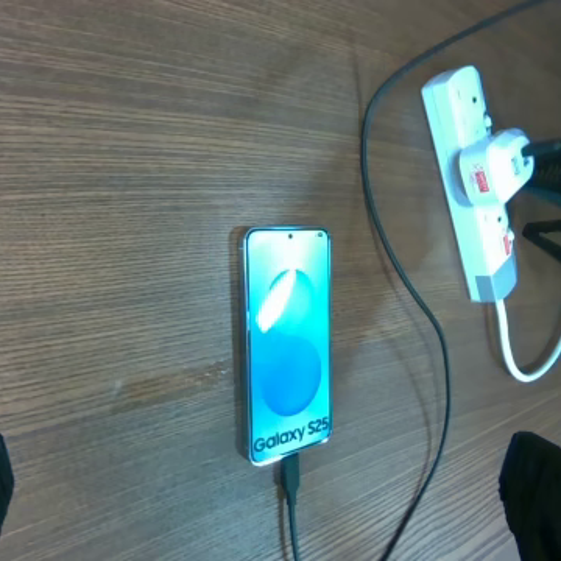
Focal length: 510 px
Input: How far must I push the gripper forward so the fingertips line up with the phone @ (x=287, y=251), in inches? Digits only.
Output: 8.8
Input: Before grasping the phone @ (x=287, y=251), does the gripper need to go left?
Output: no
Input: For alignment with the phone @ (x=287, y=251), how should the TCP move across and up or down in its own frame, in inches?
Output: 0.7 right; 2.0 down
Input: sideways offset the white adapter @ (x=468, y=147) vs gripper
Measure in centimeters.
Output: 16.9 right
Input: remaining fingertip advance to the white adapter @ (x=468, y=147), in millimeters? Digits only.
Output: 344
